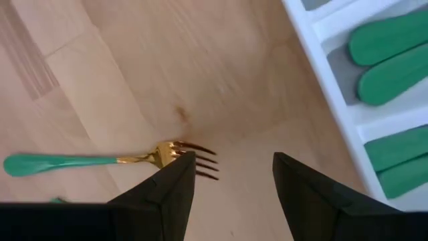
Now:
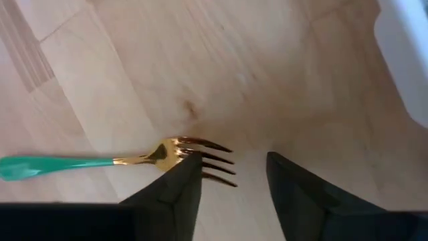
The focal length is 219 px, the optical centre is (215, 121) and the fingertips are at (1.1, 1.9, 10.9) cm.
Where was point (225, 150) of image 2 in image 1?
[211, 152]
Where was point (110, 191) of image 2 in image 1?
[111, 184]
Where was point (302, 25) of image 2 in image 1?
[265, 51]
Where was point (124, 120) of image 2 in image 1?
[124, 125]
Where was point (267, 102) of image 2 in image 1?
[241, 109]
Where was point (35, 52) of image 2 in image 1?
[41, 65]
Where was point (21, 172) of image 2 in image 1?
[26, 169]
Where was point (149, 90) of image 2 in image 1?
[146, 98]
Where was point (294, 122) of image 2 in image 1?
[261, 125]
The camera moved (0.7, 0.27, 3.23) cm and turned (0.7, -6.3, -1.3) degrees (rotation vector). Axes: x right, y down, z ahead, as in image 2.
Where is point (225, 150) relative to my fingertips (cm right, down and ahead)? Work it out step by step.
Same point in image 1: (211, 152)
Lens distortion: small
Corrected for the turn = (211, 152) rotated by (-0.7, 6.3, 1.3) degrees = (234, 155)
Shift in x = 234 - 225 = 9 px, too small to triangulate
Depth: about 11.6 cm
Right of the camera = (x - centre x) * depth / focal length = (225 - 215) * 11.6 / 219 = 0.5 cm
Down from the camera = (y - centre y) * depth / focal length = (150 - 121) * 11.6 / 219 = 1.5 cm
From the fingertips = (right, down, depth) - fingertips = (0.5, 1.5, 11.6) - (1.1, 1.9, 10.9) = (-0.6, -0.4, 0.7) cm
Is that point where the fingertips would close? maybe
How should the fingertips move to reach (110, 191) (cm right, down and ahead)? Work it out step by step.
Same point in image 1: (111, 184)
Lens distortion: small
Corrected for the turn = (111, 184) rotated by (-0.7, 6.3, 1.3) degrees = (138, 182)
Shift in x = 138 - 110 = 28 px
Pixels from centre = 138 - 215 = -77 px
Depth = (focal length * move right - pixels from centre * move ahead) / shift = (219 * 0.7 - (-77) * 3.23) / 28 = (153.3 - (-248.71)) / 28 = 402.01 / 28 = 14.4 cm
Right of the camera = (x - centre x) * depth / focal length = (110 - 215) * 14.4 / 219 = -6.9 cm
Down from the camera = (y - centre y) * depth / focal length = (191 - 121) * 14.4 / 219 = 4.6 cm
From the fingertips = (right, down, depth) - fingertips = (-6.9, 4.6, 14.4) - (1.1, 1.9, 10.9) = (-8.0, 2.7, 3.5) cm
Is that point where the fingertips would close? no
